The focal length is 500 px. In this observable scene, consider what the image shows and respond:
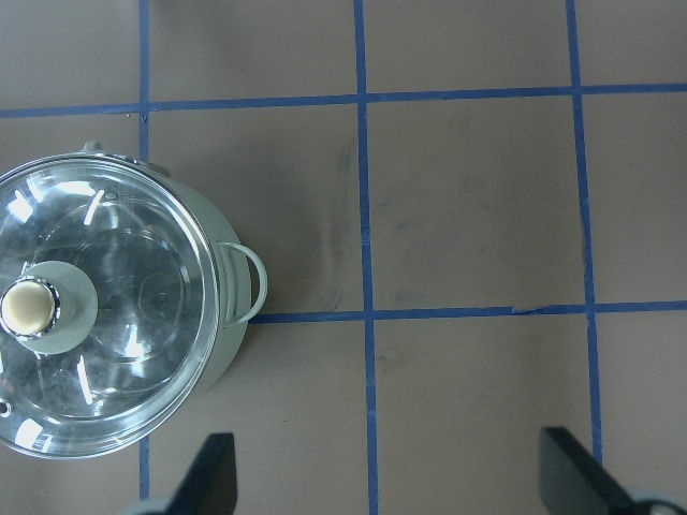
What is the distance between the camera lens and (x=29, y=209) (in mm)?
432

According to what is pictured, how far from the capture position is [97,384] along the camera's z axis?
430mm

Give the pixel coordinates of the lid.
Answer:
(129, 321)

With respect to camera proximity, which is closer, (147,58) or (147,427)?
(147,427)

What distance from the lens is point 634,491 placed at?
0.518 meters

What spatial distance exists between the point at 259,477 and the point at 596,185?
1.568 feet

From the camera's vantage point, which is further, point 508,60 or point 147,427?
point 508,60

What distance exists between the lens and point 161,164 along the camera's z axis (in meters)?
0.543

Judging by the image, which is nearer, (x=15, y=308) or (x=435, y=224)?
(x=15, y=308)

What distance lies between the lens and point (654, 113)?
539 millimetres

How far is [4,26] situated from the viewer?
55.2cm

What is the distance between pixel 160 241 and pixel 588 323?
17.50 inches

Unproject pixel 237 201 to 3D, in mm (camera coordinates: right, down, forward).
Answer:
(-122, -58, 540)

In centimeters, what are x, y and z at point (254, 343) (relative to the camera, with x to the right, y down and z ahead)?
(-10.2, 9.6, 53.2)

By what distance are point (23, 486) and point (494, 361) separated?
0.523m

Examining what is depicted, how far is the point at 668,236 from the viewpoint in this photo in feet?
1.744

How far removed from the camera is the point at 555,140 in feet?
1.767

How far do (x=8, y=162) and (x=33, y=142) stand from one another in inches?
1.43
